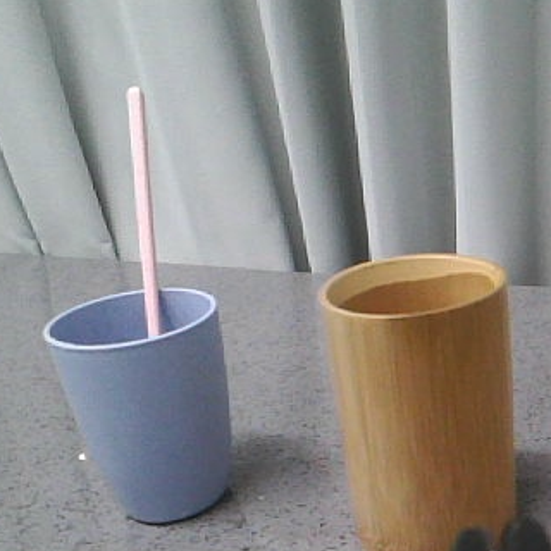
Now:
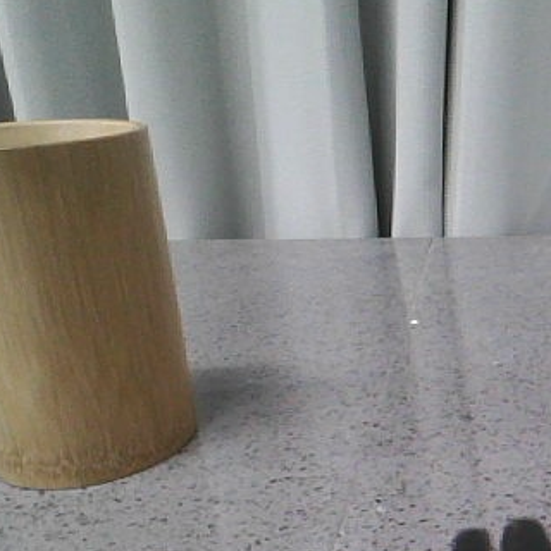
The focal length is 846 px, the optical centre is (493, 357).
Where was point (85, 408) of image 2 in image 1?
[438, 518]
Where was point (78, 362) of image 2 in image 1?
[438, 482]
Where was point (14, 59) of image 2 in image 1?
[363, 117]
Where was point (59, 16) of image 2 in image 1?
[402, 78]
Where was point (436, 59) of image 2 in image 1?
out of view
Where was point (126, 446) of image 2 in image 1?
hidden
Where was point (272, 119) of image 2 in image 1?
out of view
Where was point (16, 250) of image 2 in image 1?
[403, 395]
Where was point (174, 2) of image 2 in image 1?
[503, 68]
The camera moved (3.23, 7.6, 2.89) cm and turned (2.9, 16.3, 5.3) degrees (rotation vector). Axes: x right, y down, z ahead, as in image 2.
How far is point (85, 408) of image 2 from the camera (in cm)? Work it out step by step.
Same point in image 1: (438, 518)
Lens distortion: small
With the camera's turn undone = (438, 518) rotated by (-2.9, -16.3, -5.3) degrees = (202, 591)
Shift in y = 591 - 408 = 183 px
Pixels from centre = 591 - 357 = 234 px
Depth = (focal length × move down - pixels from centre × move ahead) / shift = (846 × 7.6 - 234 × 2.89) / 183 = (6429.6 - 676.26) / 183 = 5753.34 / 183 = 31.4 cm
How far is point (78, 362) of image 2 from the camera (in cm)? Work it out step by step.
Same point in image 1: (438, 482)
Lens distortion: small
With the camera's turn undone = (438, 482) rotated by (-2.9, -16.3, -5.3) degrees = (198, 552)
Shift in y = 552 - 362 = 190 px
Pixels from centre = 552 - 357 = 195 px
Depth = (focal length × move down - pixels from centre × move ahead) / shift = (846 × 7.6 - 195 × 2.89) / 190 = (6429.6 - 563.55) / 190 = 5866.05 / 190 = 30.9 cm
